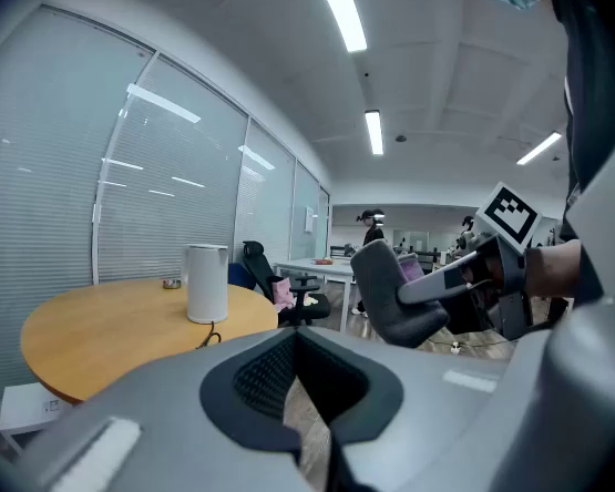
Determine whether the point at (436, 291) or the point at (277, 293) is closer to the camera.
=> the point at (436, 291)
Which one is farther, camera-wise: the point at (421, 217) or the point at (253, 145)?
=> the point at (421, 217)
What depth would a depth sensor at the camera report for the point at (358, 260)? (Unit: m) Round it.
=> about 0.2 m
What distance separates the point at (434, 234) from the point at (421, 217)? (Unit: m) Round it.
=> about 0.6 m
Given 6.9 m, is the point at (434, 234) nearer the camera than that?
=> yes
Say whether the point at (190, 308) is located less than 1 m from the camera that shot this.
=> yes
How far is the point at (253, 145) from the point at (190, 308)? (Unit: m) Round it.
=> about 1.8 m
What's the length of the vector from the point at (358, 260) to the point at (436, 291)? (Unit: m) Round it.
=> about 0.1 m
